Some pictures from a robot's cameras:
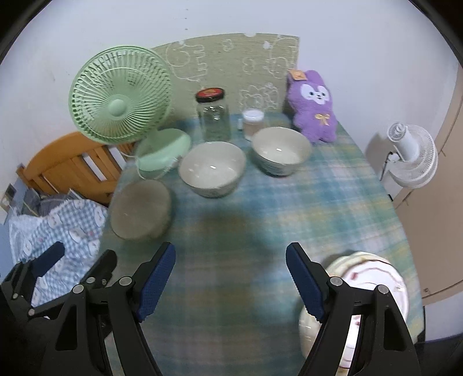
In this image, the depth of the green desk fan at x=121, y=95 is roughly 0.225 m.
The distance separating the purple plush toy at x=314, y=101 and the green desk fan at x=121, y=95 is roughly 0.446 m.
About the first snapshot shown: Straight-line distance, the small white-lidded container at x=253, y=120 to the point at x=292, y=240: 0.296 m.
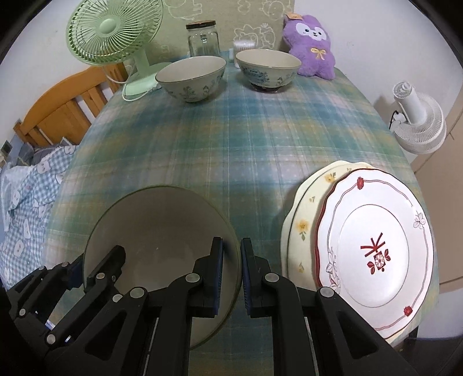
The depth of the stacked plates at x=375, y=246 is 0.139 m.
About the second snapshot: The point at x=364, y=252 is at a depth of 0.138 m.
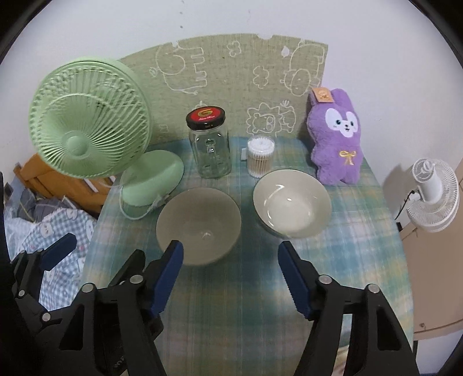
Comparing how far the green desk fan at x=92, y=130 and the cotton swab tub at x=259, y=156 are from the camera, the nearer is the green desk fan.
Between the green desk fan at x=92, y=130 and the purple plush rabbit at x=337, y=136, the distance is 0.419 m.
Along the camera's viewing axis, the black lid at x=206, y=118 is 0.286 m out.
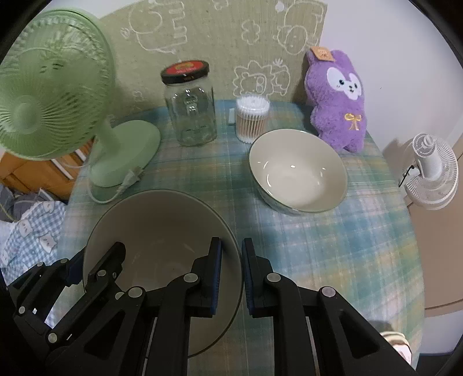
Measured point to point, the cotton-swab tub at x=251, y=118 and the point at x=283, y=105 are 0.156 m apart.
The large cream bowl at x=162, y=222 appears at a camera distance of 0.148 m.
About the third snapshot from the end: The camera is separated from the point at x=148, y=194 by 0.142 m.
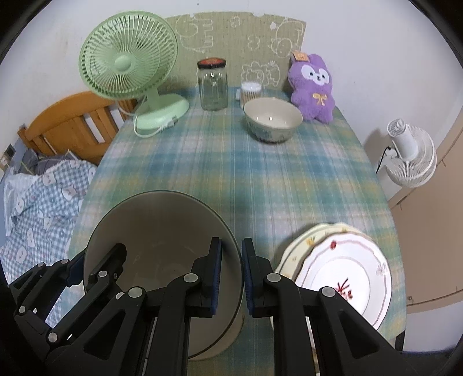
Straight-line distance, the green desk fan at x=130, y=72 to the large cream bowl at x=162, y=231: 0.320 m.
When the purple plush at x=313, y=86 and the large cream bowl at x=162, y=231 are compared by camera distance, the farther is the purple plush.
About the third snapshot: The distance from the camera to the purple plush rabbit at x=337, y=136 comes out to 0.303 m.
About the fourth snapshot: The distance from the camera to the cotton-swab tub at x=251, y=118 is 0.261 m.
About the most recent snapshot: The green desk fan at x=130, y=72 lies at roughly 0.243 m from the camera.
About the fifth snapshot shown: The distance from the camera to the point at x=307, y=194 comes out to 0.316 m.
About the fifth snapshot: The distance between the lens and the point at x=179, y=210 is 0.140 m.
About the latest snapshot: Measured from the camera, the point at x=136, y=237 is 0.145 m away.
